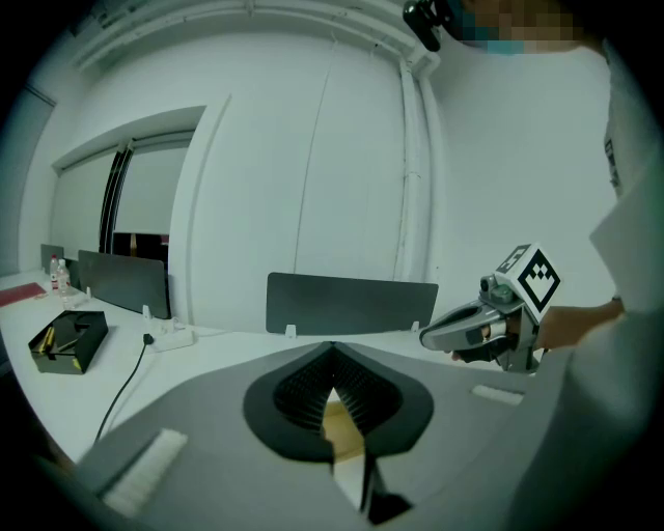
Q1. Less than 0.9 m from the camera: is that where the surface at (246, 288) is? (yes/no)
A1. Yes.

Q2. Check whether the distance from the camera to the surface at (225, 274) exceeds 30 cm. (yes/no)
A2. Yes.

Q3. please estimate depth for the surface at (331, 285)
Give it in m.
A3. 0.578 m.

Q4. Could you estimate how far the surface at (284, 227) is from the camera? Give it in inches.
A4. 24.9 in.

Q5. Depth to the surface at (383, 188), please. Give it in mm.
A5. 736 mm.

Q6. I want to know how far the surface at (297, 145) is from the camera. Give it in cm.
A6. 60.7 cm.

